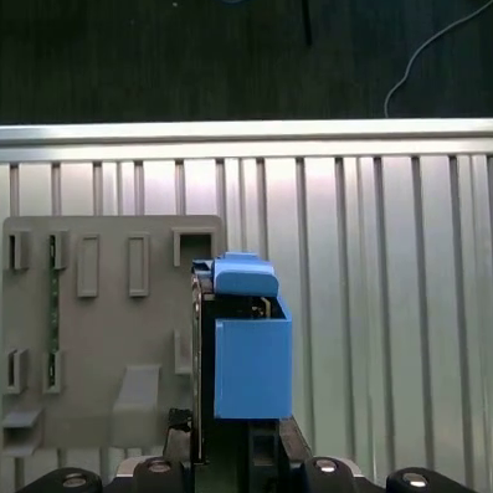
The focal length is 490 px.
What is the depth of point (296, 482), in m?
0.11
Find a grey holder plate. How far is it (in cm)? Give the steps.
Pixel: (104, 330)
Endpoints: (111, 216), (111, 446)
Span in the image = 446 - 216 = 230 px
Physical span ≈ 21.4 cm
Distance from the camera = focal length · physical span / span in the image = 490 · 21.4 / 230 = 45.6 cm
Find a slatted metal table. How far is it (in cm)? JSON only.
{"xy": [426, 293], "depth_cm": 48.8}
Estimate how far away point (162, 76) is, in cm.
128.9
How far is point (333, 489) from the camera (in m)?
0.10
